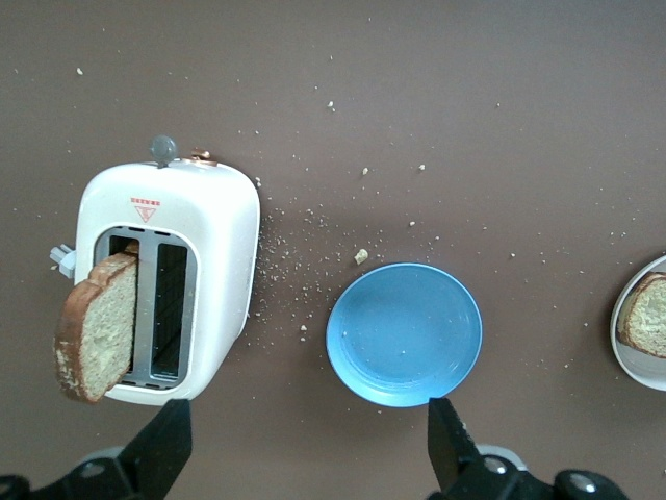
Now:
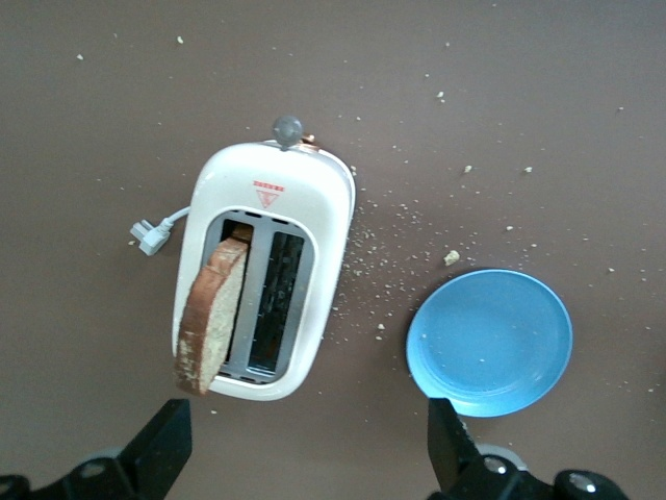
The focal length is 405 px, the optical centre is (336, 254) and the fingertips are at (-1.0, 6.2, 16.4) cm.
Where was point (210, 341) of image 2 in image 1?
[94, 349]
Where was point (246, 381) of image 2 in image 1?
[150, 388]
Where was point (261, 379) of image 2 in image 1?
[166, 385]
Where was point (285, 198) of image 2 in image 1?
[162, 211]
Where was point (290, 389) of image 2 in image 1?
[194, 391]
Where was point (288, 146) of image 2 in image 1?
[166, 163]
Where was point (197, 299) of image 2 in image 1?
[69, 310]
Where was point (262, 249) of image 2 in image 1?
[150, 261]
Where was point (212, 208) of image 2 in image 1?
[96, 226]
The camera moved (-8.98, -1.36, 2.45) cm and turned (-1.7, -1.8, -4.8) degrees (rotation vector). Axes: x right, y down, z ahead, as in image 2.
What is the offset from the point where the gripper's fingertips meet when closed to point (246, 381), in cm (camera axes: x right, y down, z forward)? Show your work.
Same point in image 1: (150, 388)
Lens distortion: small
With the camera's turn undone = (150, 388) rotated by (1.7, 1.8, 4.8) degrees = (157, 358)
Parallax in x = 157 − 246 = -89 px
Pixels from centre = 157 − 336 = -179 px
Depth = (focal length × move right − pixels from centre × move ahead) ÷ parallax = (405 × (-8.98) − (-179) × 2.45) ÷ (-89) = (-3636.9 − (-438.55)) ÷ (-89) = -3198.35 ÷ (-89) = 35.9 cm
Right of the camera = (x − centre x) × depth ÷ focal length = (246 − 336) × 35.9 ÷ 405 = -8.0 cm
Down from the camera = (y − centre y) × depth ÷ focal length = (381 − 254) × 35.9 ÷ 405 = 11.3 cm
From the fingertips = (right, down, depth) − fingertips = (-8.0, 11.3, 35.9) − (-1.0, 6.2, 16.4) = (-7.0, 5.1, 19.5) cm
Would the fingertips close on that exact spot? no
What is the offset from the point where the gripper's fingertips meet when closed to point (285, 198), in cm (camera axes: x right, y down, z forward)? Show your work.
Same point in image 1: (162, 211)
Lens distortion: small
With the camera's turn undone = (162, 211) rotated by (1.7, 1.8, 4.8) degrees = (181, 186)
Parallax in x = 181 − 285 = -104 px
Pixels from centre = 181 − 336 = -155 px
Depth = (focal length × move right − pixels from centre × move ahead) ÷ parallax = (405 × (-8.98) − (-155) × 2.45) ÷ (-104) = (-3636.9 − (-379.75)) ÷ (-104) = -3257.15 ÷ (-104) = 31.3 cm
Right of the camera = (x − centre x) × depth ÷ focal length = (285 − 336) × 31.3 ÷ 405 = -3.9 cm
Down from the camera = (y − centre y) × depth ÷ focal length = (198 − 254) × 31.3 ÷ 405 = -4.3 cm
From the fingertips = (right, down, depth) − fingertips = (-3.9, -4.3, 31.3) − (-1.0, 6.2, 16.4) = (-2.9, -10.5, 14.9) cm
Would the fingertips close on that exact spot? no
